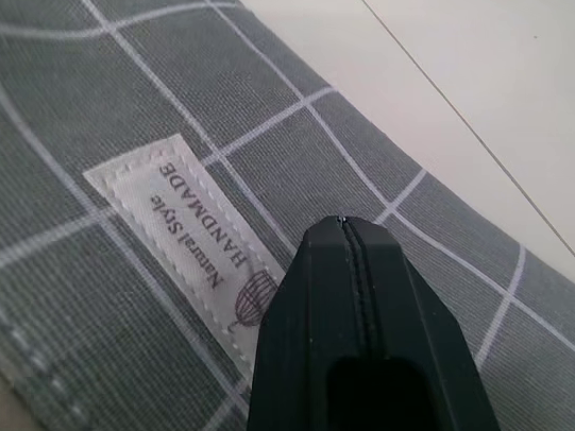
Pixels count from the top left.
nearest pick (the white label seen at (182, 239), the spot at pixel (332, 278)):
the spot at pixel (332, 278)
nearest pick (the spot at pixel (319, 201), the spot at pixel (235, 323)):
the spot at pixel (235, 323)
nearest pick (the spot at pixel (571, 351), the spot at pixel (17, 297)):
the spot at pixel (17, 297)
nearest pick (the spot at pixel (62, 130), the spot at pixel (438, 209)):
the spot at pixel (62, 130)
est. distance the spot at pixel (62, 130) to the white label seen at (182, 239):
0.034 m
distance the spot at pixel (17, 297) to the spot at pixel (332, 278):
0.053 m
Euclidean the spot at pixel (438, 209)–the spot at pixel (235, 323):
0.072 m
